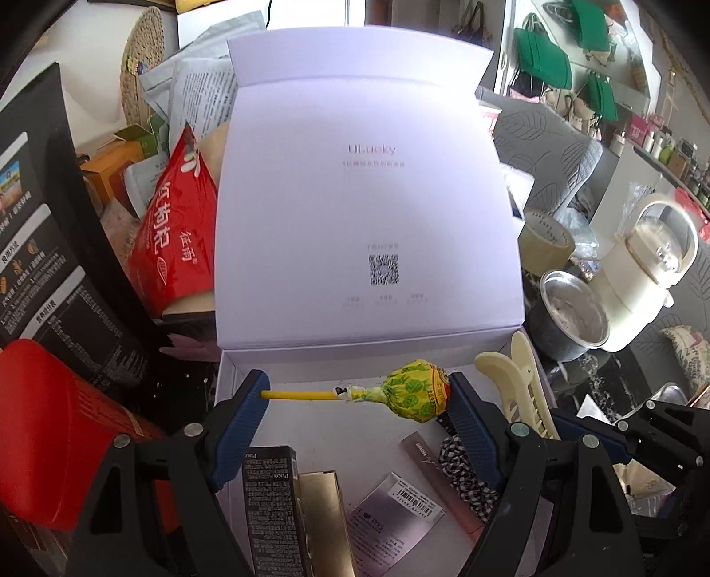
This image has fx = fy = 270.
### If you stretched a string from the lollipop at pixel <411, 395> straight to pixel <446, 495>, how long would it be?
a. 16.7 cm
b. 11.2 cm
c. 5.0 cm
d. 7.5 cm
b

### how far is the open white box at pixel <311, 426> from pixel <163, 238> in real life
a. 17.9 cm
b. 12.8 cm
a

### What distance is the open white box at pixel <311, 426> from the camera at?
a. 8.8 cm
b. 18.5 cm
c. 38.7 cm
b

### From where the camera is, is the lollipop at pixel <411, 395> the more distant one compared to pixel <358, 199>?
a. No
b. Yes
a

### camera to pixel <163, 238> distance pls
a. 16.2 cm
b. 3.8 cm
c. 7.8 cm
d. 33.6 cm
a

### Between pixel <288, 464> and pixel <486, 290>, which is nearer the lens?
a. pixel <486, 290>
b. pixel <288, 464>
b

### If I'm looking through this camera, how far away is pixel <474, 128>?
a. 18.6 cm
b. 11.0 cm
a

